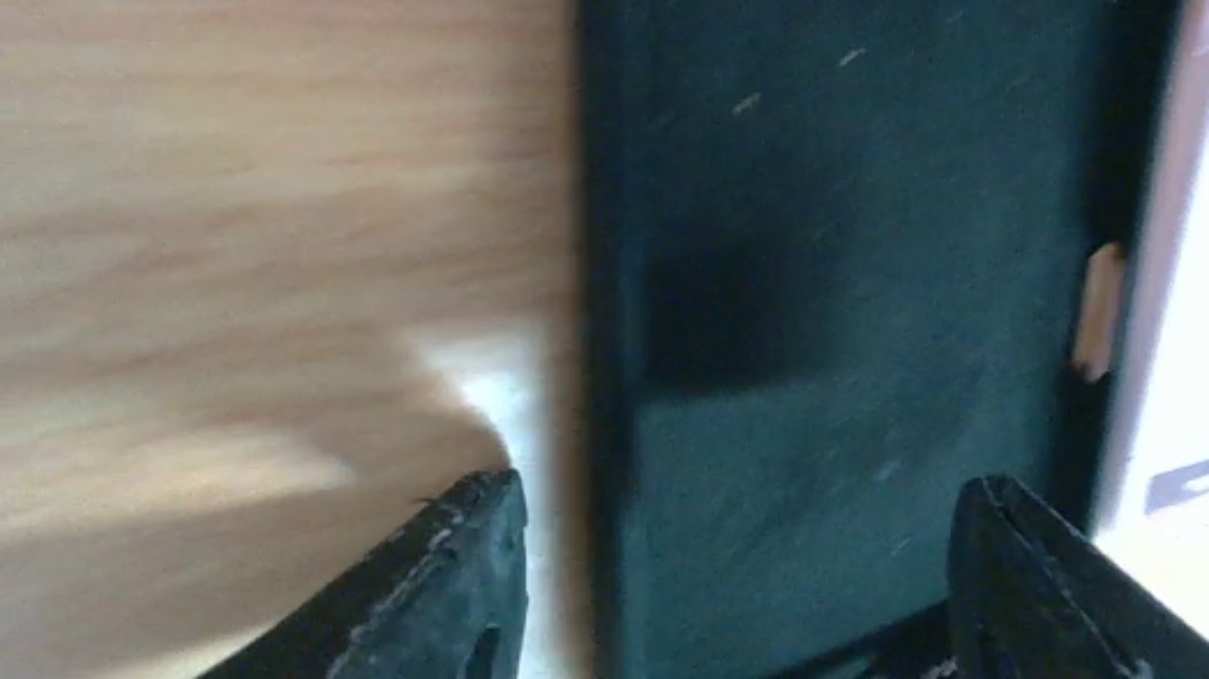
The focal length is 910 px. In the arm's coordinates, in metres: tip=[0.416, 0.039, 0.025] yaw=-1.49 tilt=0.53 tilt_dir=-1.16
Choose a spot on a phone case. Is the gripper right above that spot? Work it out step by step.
Phone case: at (873, 56)
Going straight down, the gripper lands at: (693, 476)
Offset right in the image ~ 0.022 m
Offset up in the image ~ 0.047 m
Image right, in the arm's axes = (cos(yaw), sin(yaw)) = (cos(-1.49), sin(-1.49)) = (0.081, -0.997)
Image up, in the arm's axes = (-sin(yaw), cos(yaw)) = (0.997, 0.081)
Move = offset right * image right + offset up * image up = 0.022 * (0.081, -0.997) + 0.047 * (0.997, 0.081) = (0.049, -0.018) m
Target = tip + move = (0.416, 0.039) + (0.049, -0.018) = (0.465, 0.021) m
Length of the move = sqrt(0.049**2 + (-0.018)**2) = 0.052 m
Lined up (within 0.02 m)? 0.052 >= 0.02, so no
